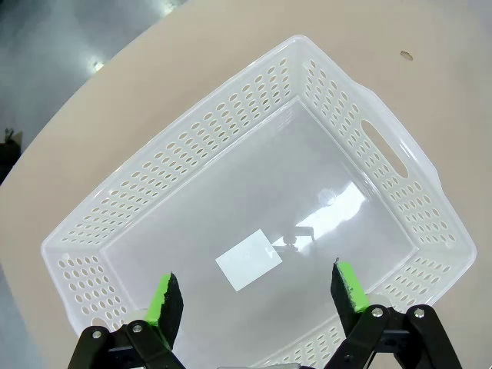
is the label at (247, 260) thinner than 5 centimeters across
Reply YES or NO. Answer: YES
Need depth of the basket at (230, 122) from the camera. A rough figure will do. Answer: It's roughly 23 centimeters from the lens.
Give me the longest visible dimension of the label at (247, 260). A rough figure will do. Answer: Probably 5 centimeters.
